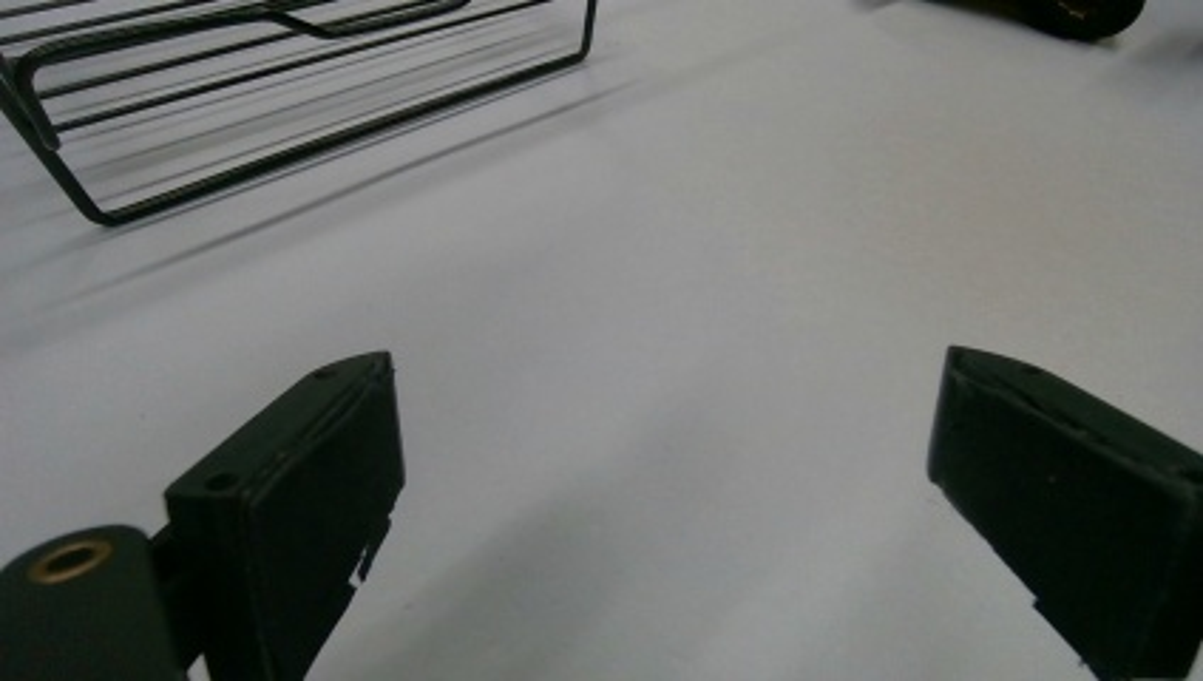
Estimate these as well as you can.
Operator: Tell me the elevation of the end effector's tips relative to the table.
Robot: 4.9 cm.
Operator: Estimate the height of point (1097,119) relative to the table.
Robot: 0.0 cm.
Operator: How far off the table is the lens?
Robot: 14.1 cm.
